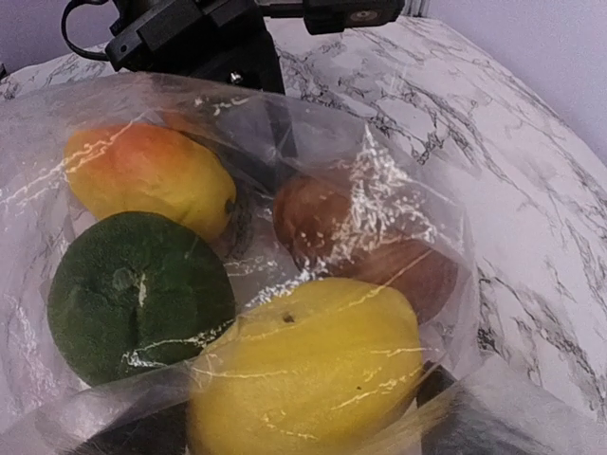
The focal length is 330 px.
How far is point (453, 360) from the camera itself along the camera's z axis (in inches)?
5.24

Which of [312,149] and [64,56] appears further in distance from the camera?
[64,56]

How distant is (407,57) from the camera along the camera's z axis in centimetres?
32.5

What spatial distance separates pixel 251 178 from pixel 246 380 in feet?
0.342

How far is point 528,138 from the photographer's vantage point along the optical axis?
25.4 cm

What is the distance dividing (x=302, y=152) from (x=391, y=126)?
0.115 meters

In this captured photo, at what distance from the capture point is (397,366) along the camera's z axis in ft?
0.268

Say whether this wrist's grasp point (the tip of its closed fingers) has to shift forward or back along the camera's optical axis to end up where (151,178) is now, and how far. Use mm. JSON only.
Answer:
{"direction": "forward", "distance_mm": 31}

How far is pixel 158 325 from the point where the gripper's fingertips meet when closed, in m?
0.050

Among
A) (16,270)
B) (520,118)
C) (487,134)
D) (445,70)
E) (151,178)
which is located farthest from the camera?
(445,70)

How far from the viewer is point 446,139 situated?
0.235 metres

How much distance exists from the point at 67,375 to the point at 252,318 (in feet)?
0.352

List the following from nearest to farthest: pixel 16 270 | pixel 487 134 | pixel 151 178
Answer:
1. pixel 151 178
2. pixel 16 270
3. pixel 487 134

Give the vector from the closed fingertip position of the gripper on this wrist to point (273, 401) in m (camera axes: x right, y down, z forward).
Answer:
(-0.007, -0.007, -0.018)

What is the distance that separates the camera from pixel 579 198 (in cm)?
21.2

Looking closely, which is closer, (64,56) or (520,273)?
(520,273)

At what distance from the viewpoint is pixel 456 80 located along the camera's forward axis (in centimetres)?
30.5

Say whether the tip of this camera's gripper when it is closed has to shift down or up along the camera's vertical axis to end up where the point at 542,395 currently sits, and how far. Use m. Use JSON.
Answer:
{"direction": "down", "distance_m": 0.038}

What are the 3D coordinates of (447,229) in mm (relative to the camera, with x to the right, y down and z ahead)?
(88, 3, 176)

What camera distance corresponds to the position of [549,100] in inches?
12.52

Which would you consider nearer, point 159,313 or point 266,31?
point 159,313

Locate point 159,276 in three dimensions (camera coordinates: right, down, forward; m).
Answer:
(-0.047, 0.018, 0.106)

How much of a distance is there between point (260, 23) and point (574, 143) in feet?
1.167

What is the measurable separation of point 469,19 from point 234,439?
0.589 meters

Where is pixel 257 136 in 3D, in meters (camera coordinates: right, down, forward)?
(-0.019, -0.043, 0.154)

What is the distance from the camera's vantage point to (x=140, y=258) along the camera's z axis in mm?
107

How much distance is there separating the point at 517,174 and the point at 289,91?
20.1 cm
